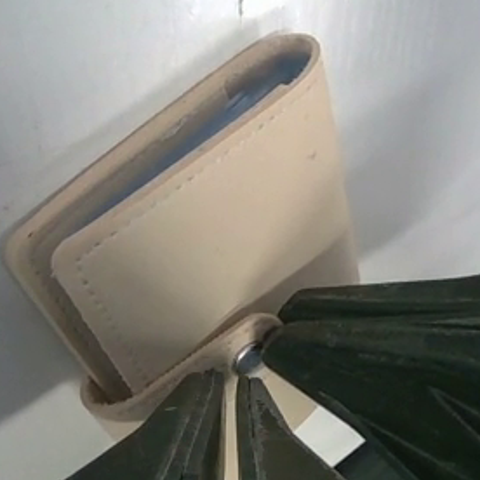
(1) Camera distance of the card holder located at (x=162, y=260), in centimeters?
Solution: 13.2
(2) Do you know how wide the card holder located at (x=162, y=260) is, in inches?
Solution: 2.8
